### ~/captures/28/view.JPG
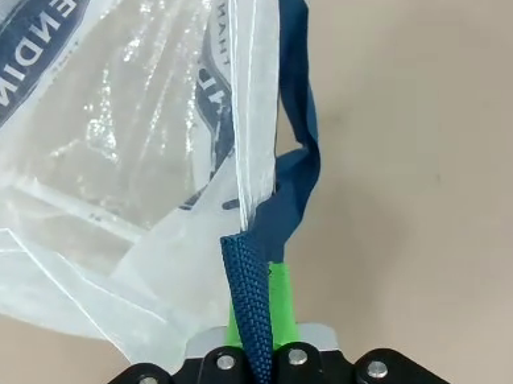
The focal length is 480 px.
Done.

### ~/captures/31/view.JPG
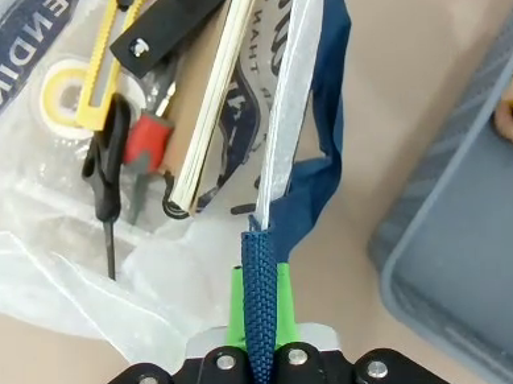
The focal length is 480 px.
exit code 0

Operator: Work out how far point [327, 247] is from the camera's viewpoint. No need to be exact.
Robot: 38 cm
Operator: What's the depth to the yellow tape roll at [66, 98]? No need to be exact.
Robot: 36 cm
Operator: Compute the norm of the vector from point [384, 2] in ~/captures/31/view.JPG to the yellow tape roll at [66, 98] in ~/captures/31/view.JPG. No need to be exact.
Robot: 26 cm
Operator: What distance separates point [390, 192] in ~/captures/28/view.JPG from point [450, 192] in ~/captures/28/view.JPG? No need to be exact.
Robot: 5 cm
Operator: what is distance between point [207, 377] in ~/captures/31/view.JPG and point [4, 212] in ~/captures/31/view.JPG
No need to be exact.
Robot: 35 cm
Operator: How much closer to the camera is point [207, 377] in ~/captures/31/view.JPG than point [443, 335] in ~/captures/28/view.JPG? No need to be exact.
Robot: 25 cm
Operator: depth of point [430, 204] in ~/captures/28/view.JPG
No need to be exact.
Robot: 35 cm
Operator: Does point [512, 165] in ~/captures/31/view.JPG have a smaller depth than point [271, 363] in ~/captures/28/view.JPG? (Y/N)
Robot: N
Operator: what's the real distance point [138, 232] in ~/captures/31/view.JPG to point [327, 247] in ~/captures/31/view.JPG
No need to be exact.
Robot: 15 cm
